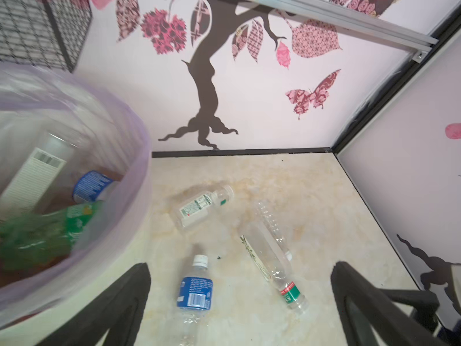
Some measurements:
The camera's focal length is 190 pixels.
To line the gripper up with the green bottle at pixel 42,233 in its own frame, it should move 250 mm left and 98 mm down.
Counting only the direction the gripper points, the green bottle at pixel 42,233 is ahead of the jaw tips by 126 mm.
